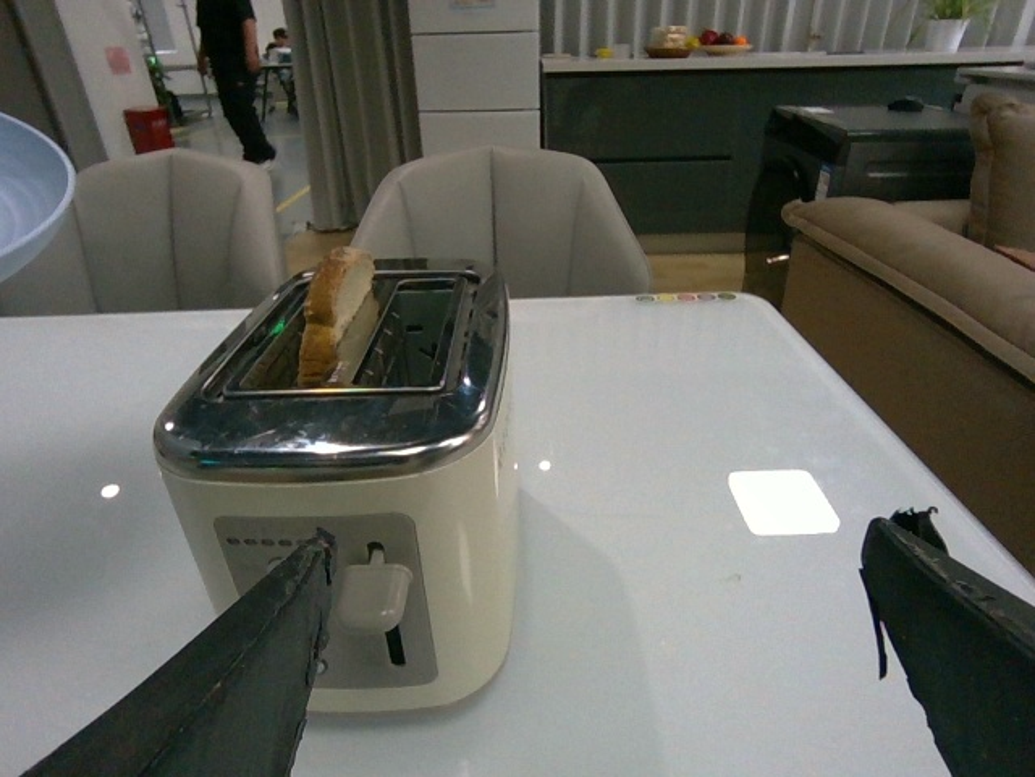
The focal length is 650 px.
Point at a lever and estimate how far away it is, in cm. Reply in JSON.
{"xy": [375, 591], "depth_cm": 25.3}
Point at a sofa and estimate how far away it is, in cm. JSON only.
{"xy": [922, 259], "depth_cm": 120.2}
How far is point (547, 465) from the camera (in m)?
0.555
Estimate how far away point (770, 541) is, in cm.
47.0
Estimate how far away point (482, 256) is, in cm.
103.2
